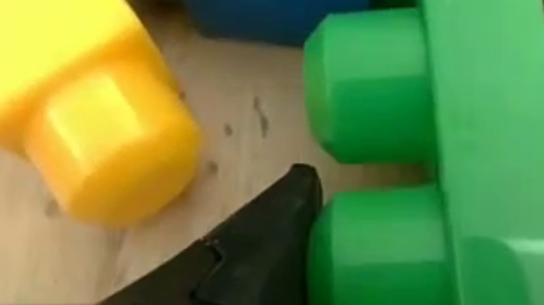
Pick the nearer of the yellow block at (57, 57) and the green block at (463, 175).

the green block

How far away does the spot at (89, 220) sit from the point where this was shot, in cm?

10.7cm

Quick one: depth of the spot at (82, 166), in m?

0.101m

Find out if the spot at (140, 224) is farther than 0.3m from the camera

no

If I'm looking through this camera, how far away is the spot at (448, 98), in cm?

8.4cm

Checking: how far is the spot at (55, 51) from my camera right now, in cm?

10.4cm

